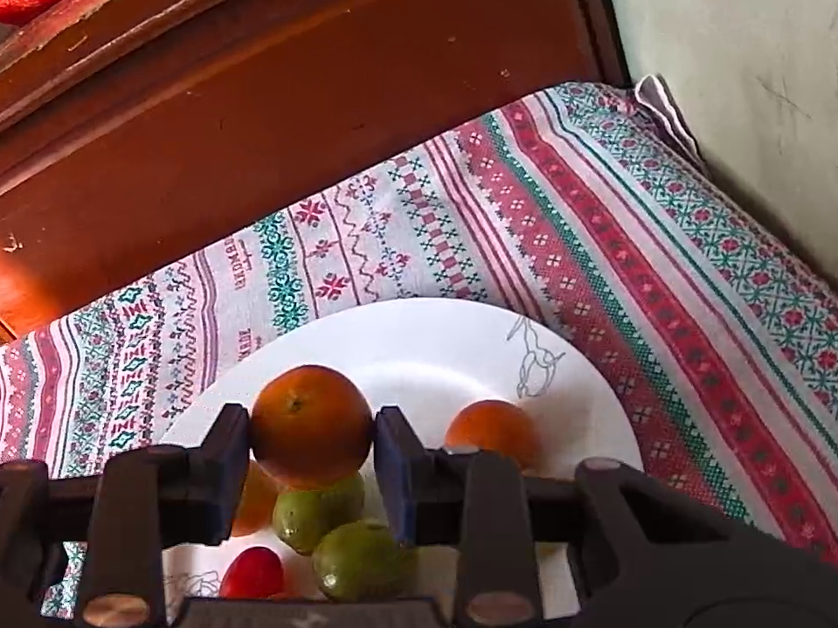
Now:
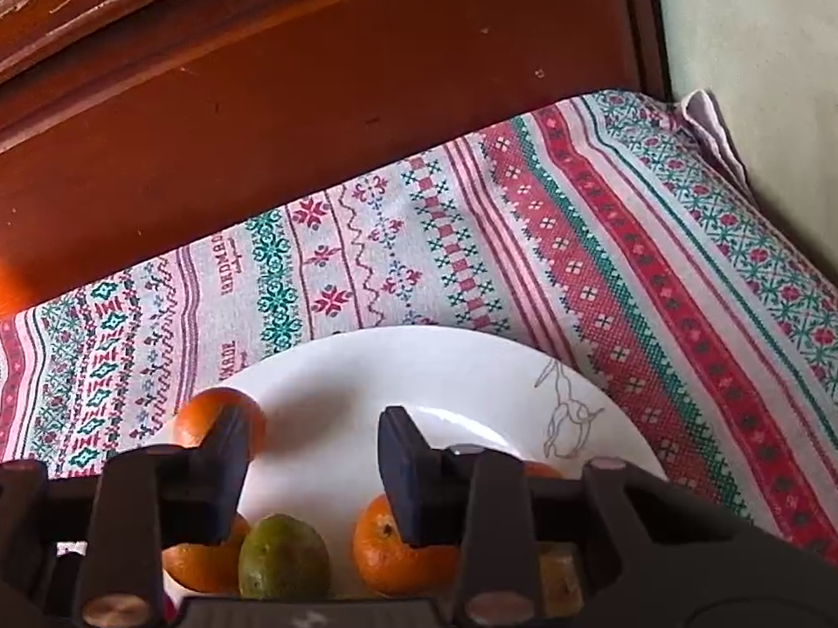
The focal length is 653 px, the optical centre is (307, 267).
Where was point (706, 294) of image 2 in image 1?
[656, 252]
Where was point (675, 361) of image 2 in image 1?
[630, 310]
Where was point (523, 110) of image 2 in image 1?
[493, 107]
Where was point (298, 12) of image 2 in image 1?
[286, 36]
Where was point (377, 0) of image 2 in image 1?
[355, 20]
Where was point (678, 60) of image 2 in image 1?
[631, 49]
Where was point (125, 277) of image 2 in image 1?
[148, 281]
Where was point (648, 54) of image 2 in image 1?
[604, 46]
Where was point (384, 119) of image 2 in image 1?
[369, 124]
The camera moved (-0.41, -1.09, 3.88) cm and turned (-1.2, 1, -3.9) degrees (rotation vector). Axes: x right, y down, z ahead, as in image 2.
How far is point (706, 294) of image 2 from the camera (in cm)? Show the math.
Match in image 1: (656, 252)
Lens distortion: too large to triangulate
Depth by eye: about 19.7 cm
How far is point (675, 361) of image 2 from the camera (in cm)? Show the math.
Match in image 1: (630, 310)
Lens distortion: too large to triangulate
Depth by eye: about 18.8 cm
